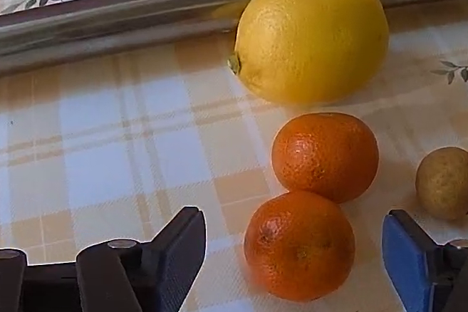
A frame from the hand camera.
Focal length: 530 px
Operator: If the orange at (298, 236) rolls and bumps the brown fruit at (449, 176), does the brown fruit at (449, 176) get pushed left or right as the camera sees it?
Robot: right
Operator: If the long telescopic metal pole at (156, 15) is struck on the side facing toward the orange at (298, 236), which way does it get knocked from the camera's view, left or right?
Robot: left
Operator: To move the brown fruit at (449, 176) farther from the frame's centre, would a left or right pan of the camera help?
Robot: left
Operator: Looking at this photo directly, which side of the picture is the long telescopic metal pole at (156, 15) on, right or left?
Robot: left
